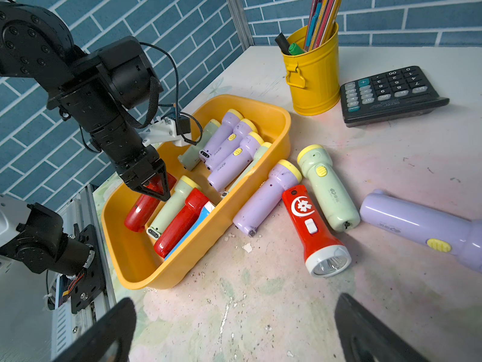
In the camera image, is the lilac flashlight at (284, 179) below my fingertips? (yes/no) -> No
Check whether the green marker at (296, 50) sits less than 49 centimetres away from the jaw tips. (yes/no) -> Yes
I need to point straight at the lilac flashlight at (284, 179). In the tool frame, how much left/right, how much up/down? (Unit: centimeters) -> 8.0 to the right, 3.8 down
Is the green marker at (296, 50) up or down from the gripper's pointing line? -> up
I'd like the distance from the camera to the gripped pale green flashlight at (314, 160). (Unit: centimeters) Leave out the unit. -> 29.6
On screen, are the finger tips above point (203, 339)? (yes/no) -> Yes
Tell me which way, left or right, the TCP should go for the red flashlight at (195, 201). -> left
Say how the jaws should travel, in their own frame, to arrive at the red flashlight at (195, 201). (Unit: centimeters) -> 6.0 to the left, 8.7 down, 23.7 forward
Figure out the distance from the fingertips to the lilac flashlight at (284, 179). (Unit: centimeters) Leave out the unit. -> 23.5
